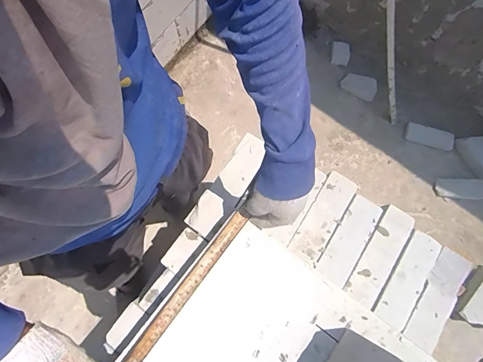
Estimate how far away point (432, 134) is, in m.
1.458
